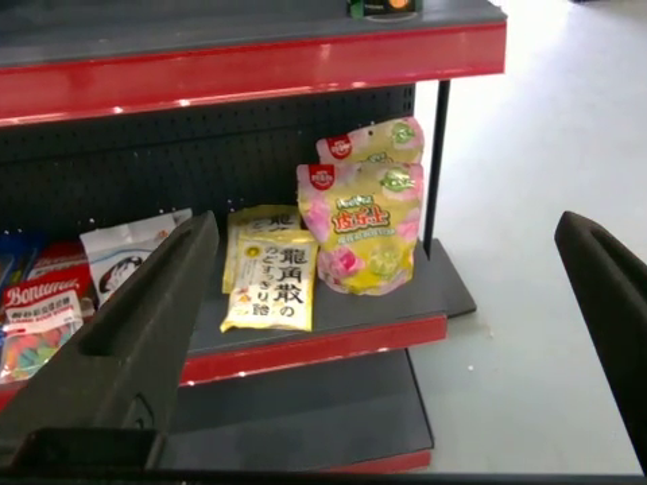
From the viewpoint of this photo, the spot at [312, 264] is 0.71 meters away.
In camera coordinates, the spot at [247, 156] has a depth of 0.76 meters.
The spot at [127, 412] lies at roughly 0.08 meters from the camera.
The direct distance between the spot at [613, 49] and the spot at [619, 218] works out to 1.25 meters.
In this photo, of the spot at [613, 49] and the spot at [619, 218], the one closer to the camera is the spot at [619, 218].
